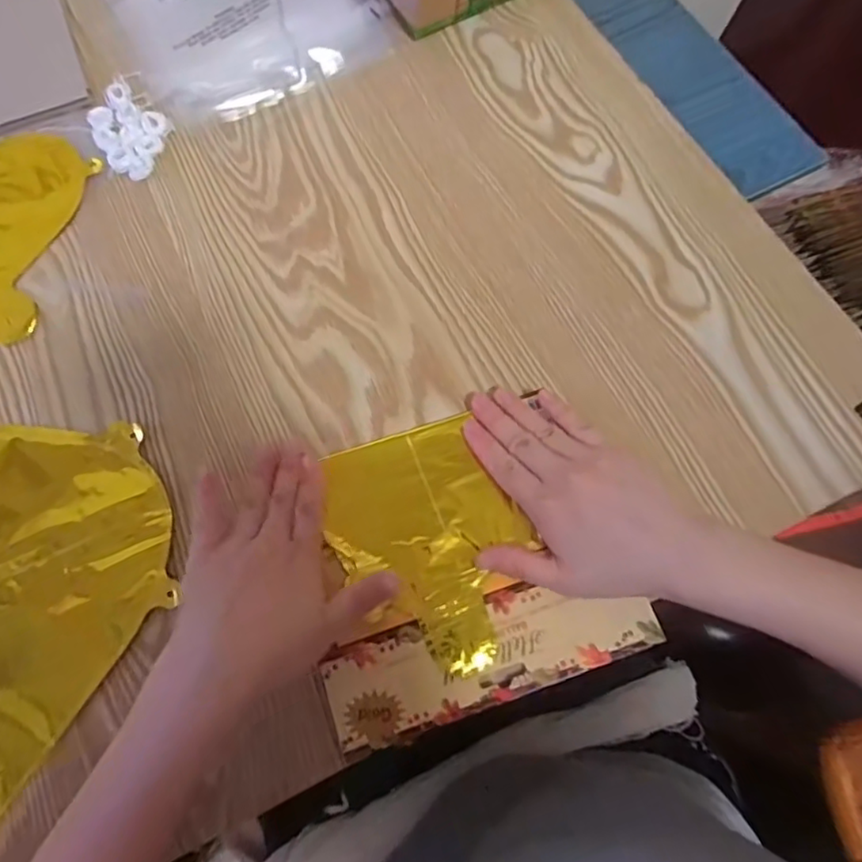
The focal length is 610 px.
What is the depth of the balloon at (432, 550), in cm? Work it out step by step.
Edges: (360, 445), (491, 663)
True size ≈ 15.7 cm
Apparent size = sqrt((491 - 360)^2 + (663 - 445)^2) = 254 px
Distance from the camera = focal length * true size / apparent size = 610 * 15.7 / 254 = 37.7 cm
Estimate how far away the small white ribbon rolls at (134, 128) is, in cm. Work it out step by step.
Edges: (89, 110), (154, 168)
True size ≈ 7.1 cm
Apparent size = sqrt((154 - 89)^2 + (168 - 110)^2) = 87 px
Distance from the camera = focal length * true size / apparent size = 610 * 7.1 / 87 = 49.8 cm
